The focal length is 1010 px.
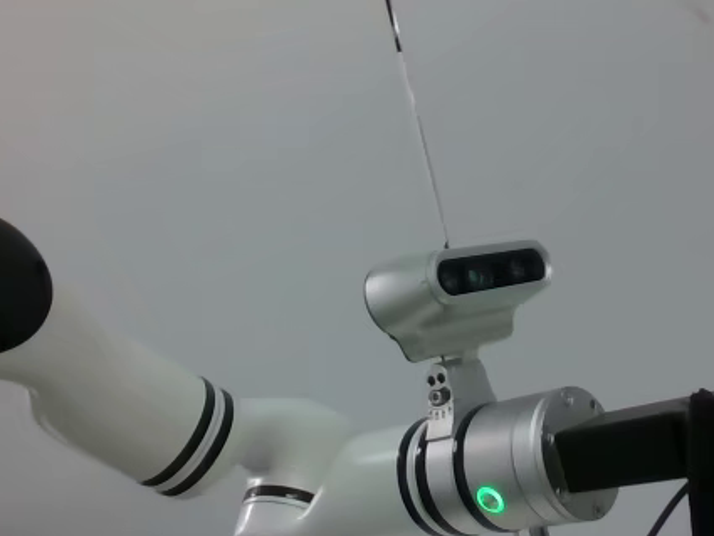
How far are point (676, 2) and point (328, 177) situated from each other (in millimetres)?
313

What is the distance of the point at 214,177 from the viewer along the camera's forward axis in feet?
2.662

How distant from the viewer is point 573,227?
0.814 m

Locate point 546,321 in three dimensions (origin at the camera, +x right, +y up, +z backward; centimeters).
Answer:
(15.3, -4.3, -81.2)

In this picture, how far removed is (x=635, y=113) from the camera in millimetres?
815

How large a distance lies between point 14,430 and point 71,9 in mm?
326

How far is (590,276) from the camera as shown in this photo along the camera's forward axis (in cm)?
81.3

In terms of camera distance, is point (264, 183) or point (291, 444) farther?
point (264, 183)

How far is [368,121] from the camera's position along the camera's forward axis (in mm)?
814

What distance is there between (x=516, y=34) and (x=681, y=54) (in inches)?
5.30

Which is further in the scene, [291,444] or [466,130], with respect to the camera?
[466,130]

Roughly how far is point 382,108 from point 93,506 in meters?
0.381

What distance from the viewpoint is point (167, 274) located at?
0.809 metres

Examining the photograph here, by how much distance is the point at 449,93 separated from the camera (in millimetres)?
815

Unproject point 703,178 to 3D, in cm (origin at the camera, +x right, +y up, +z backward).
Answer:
(28.1, 7.3, -81.5)

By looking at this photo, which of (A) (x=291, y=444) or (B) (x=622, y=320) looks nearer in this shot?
(A) (x=291, y=444)

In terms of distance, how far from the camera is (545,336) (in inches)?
31.95

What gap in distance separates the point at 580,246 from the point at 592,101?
0.117 m

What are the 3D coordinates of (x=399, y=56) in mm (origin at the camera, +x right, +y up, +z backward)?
(34, 168, -816)

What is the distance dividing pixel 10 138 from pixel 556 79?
42.7 centimetres

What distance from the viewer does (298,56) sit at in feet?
2.672
